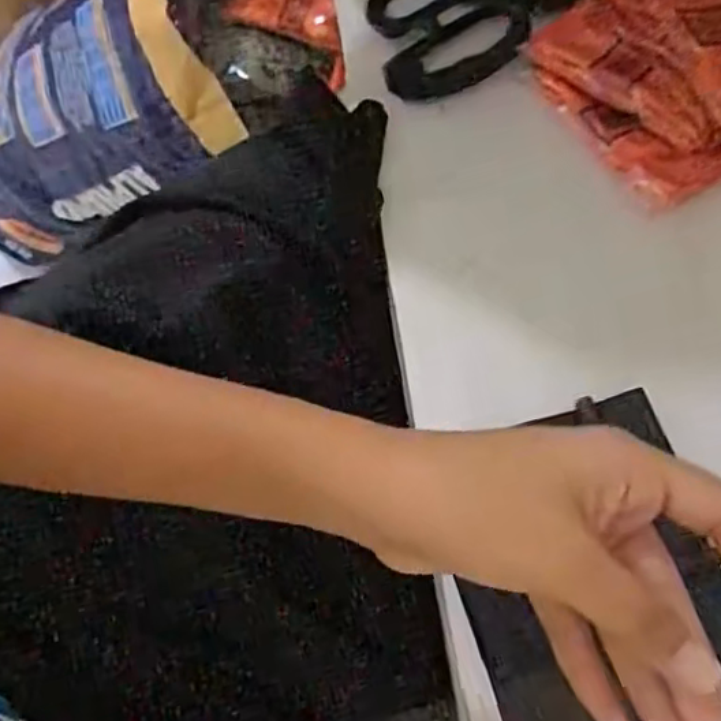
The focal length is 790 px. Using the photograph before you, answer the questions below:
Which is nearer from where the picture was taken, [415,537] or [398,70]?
[415,537]

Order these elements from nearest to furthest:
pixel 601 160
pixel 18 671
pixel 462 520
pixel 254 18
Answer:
pixel 462 520, pixel 18 671, pixel 601 160, pixel 254 18

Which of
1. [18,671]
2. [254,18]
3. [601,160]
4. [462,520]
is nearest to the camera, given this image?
[462,520]

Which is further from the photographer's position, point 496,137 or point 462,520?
point 496,137

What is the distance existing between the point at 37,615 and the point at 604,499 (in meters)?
0.32

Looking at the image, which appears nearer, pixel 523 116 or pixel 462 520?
pixel 462 520

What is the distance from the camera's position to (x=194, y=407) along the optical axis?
26.4 cm

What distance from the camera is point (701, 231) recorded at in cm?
44.9

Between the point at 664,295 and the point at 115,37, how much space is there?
671mm

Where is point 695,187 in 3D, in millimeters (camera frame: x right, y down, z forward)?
(188, -96, 449)

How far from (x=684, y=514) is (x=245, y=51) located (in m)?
0.77

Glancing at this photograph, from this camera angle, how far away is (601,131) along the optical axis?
1.508 ft

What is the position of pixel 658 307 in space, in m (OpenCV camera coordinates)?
(0.165, -0.029, 0.442)

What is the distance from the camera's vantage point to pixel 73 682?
15.98 inches

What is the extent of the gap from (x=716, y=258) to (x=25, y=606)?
16.57 inches

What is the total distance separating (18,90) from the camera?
0.99 meters

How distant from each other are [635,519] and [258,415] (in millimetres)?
122

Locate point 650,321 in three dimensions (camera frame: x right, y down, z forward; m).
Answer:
(0.160, -0.021, 0.441)

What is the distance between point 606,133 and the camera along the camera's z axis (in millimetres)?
459

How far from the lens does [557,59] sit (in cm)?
47.1

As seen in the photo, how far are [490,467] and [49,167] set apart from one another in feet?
3.08

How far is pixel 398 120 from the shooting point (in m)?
0.46

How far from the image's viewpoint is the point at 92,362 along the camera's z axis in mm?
286
